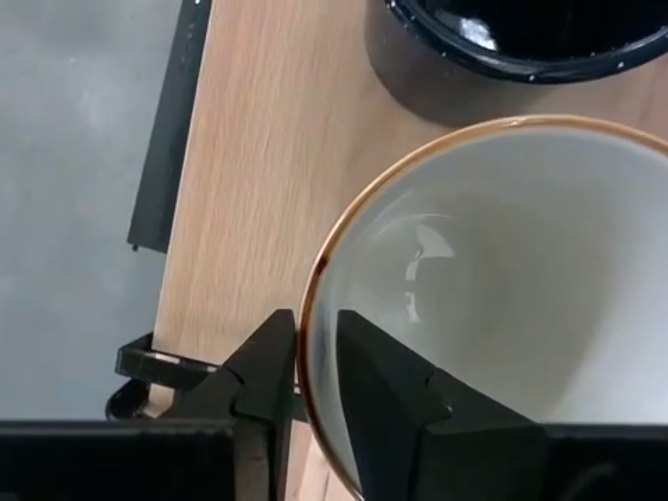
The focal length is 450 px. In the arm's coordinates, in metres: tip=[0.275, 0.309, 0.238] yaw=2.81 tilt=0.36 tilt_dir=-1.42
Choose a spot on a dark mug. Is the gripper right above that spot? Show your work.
Dark mug: pixel (459, 50)
Spot straight below the gripper: (341, 291)
Error right in the picture ~ 0.033 m
Error up in the picture ~ 0.072 m
Picture right, in the arm's axes = (cos(yaw), sin(yaw)) = (cos(2.81), sin(2.81)) = (-0.946, 0.326)
Picture up, in the arm's axes = (-sin(yaw), cos(yaw)) = (-0.326, -0.946)
Move = error right * picture right + error up * picture up = 0.033 * (-0.946, 0.326) + 0.072 * (-0.326, -0.946) = (-0.055, -0.057) m
Target = tip + move = (0.275, 0.309) + (-0.055, -0.057) = (0.220, 0.252) m
Distance to move = sqrt((-0.055)**2 + (-0.057)**2) = 0.079 m
Lined up (within 0.02 m)? 0.079 >= 0.02, so no
